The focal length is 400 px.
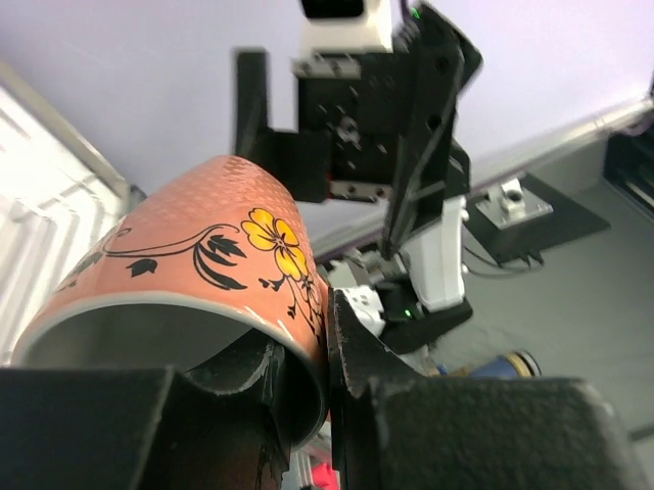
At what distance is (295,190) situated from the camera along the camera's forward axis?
279 millimetres

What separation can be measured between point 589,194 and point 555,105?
317.4cm

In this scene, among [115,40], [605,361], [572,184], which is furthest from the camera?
[572,184]

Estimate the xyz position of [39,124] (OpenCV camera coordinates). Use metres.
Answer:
(-0.387, -0.164, 0.518)

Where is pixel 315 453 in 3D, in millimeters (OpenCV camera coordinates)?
(-43, 486, 936)

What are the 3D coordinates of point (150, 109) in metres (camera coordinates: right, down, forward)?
(-0.272, -0.206, 0.589)

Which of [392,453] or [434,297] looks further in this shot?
[434,297]

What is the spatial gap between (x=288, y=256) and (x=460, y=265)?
1.189 feet

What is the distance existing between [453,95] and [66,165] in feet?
1.758

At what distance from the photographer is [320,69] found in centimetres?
25.6

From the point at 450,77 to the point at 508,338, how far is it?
322.3 centimetres

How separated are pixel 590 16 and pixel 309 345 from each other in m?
0.800

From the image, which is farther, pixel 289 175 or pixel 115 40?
pixel 115 40

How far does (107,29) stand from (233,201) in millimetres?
521

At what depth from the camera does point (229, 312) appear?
96 mm

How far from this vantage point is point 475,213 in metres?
0.923

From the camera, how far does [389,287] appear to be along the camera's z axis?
551 millimetres

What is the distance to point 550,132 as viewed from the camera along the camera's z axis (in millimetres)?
809

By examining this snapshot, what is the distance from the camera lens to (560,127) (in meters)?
0.807

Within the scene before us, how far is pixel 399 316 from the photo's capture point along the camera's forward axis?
1.700ft

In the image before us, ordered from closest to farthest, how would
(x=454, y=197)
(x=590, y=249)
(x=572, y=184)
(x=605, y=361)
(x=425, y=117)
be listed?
(x=425, y=117) < (x=454, y=197) < (x=605, y=361) < (x=590, y=249) < (x=572, y=184)

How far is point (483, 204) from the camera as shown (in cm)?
93.4

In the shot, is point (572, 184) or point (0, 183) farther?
point (572, 184)
